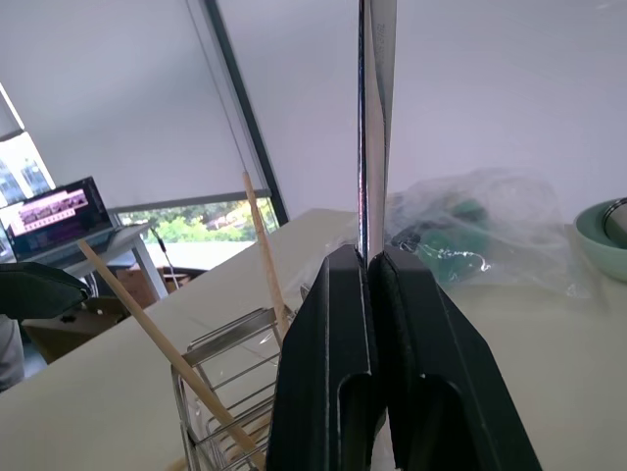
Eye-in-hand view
Prompt: Determine whether the point at (446, 204) is positioned farther from the camera than the spoon at (377, 117).
Response: Yep.

Prompt: Is the distance from the camera to the point at (30, 379) greater than the distance to the point at (397, 275)?
Response: Yep.

Prompt: Estimate the camera's range to the point at (371, 127). Use mm.
Response: 84 mm.

